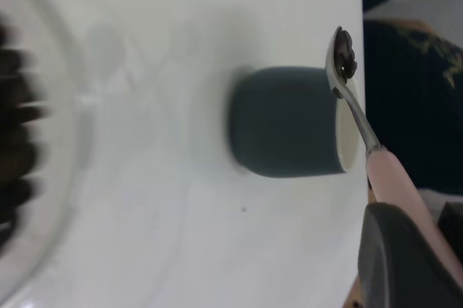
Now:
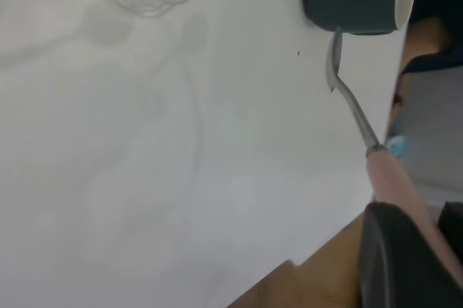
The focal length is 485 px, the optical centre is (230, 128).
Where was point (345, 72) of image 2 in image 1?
hidden
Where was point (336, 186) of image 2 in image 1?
[323, 277]
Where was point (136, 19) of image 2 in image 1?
out of view
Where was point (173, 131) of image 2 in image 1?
out of view
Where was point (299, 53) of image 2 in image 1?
[241, 204]
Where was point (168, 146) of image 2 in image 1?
out of view
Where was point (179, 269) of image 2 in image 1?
out of view
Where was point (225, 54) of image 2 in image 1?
[142, 301]
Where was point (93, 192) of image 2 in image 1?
out of view
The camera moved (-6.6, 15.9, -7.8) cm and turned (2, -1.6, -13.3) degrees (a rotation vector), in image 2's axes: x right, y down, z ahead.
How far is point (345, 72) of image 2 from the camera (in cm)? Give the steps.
Same point in image 1: hidden, so can't triangulate
Estimated depth ≈ 65.2 cm
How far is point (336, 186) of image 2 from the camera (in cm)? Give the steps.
Same point in image 1: (323, 277)
Lens distortion: small
Corrected for the turn = (323, 277) rotated by (-2, 1.6, 13.3) degrees = (299, 316)
Parallax in y = 316 − 186 = 130 px
Pixels from centre = 316 − 128 = 188 px
Depth = (focal length × move down − pixels from centre × move ahead) ÷ parallax = (485 × 15.9 − 188 × (-7.8)) ÷ 130 = (7711.5 − (-1466.4)) ÷ 130 = 9177.9 ÷ 130 = 70.6 cm
